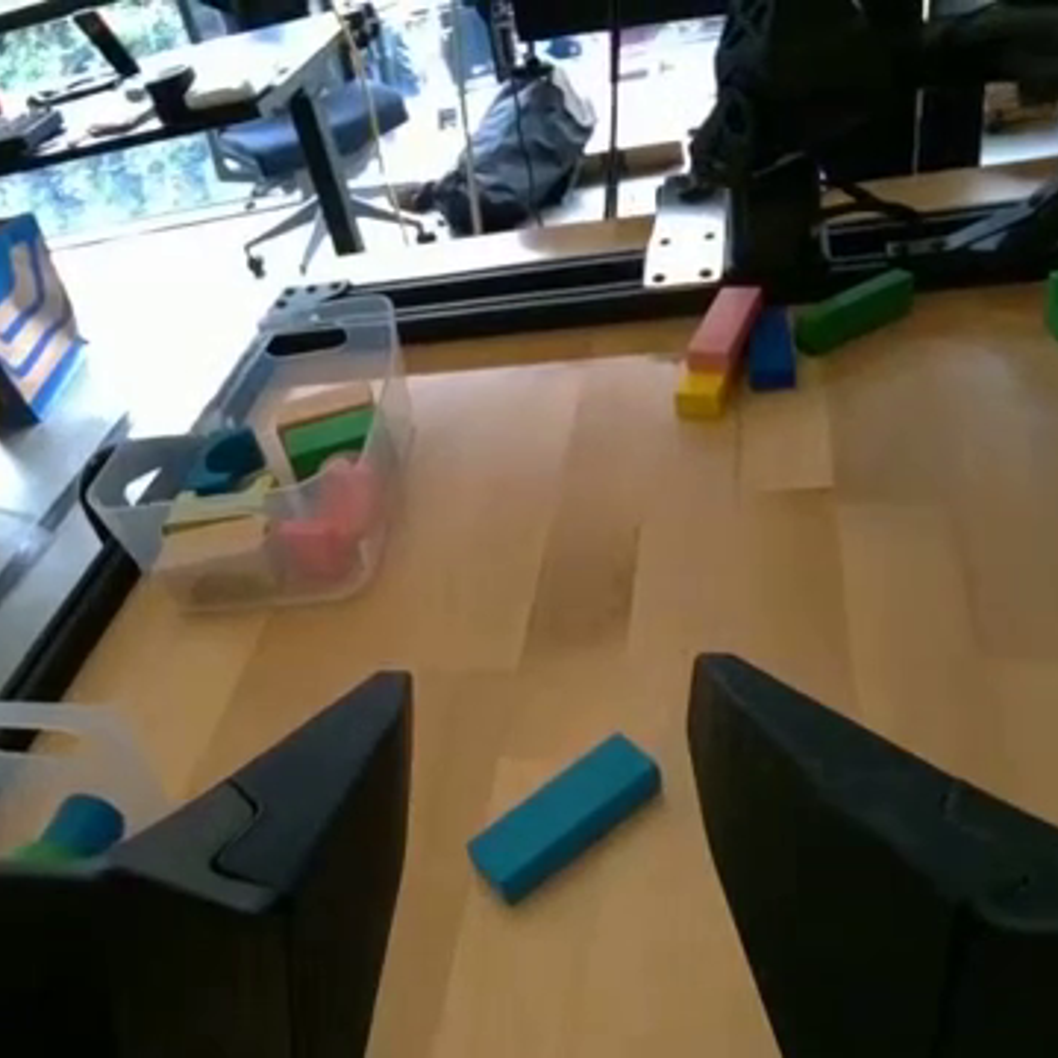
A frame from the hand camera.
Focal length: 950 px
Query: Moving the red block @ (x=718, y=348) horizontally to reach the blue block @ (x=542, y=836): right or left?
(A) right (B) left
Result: (B)
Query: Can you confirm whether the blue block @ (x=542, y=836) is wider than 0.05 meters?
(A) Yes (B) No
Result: (B)
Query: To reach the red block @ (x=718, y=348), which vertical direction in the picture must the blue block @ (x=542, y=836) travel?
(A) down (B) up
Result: (B)
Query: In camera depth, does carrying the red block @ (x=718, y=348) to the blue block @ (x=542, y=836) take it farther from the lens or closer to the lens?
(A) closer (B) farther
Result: (A)
